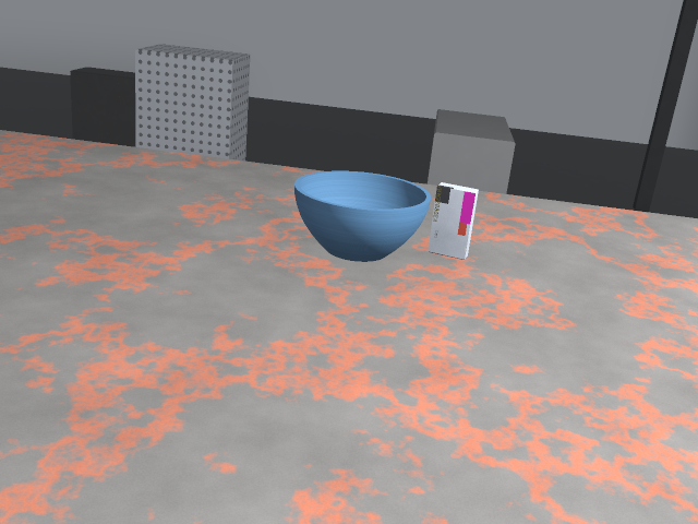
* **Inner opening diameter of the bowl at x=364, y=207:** 103 millimetres
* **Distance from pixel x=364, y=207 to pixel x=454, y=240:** 85 millimetres
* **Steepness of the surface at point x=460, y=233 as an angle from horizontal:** 90 deg
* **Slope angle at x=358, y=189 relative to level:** 73 deg
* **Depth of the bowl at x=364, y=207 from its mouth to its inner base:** 46 millimetres
